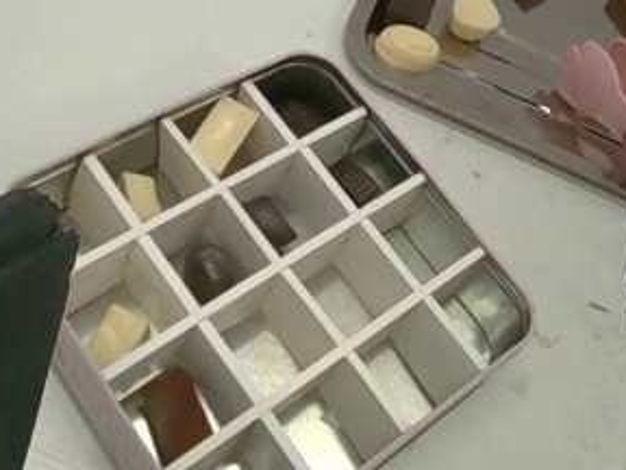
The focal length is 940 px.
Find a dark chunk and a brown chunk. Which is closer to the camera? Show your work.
Dark chunk: at (264, 212), depth: about 44.8 cm
Brown chunk: at (168, 397), depth: about 38.3 cm
Depths: 38.3 < 44.8
Answer: brown chunk
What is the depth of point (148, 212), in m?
0.429
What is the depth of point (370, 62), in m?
0.554
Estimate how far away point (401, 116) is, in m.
0.544
